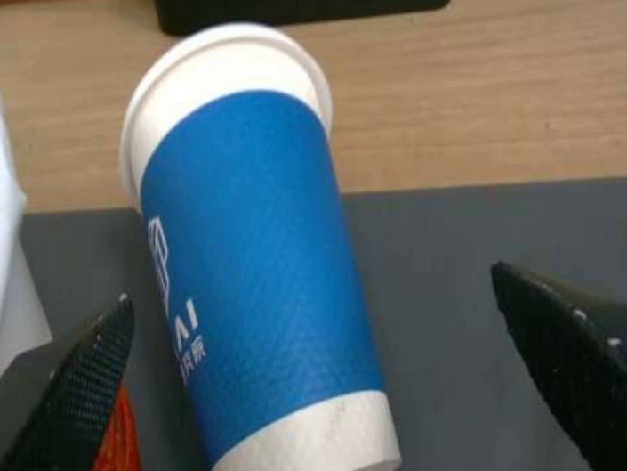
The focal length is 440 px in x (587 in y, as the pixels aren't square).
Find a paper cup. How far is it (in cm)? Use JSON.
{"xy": [228, 167], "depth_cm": 14.5}
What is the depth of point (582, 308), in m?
0.088
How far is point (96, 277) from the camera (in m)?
0.229
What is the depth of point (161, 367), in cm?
20.3
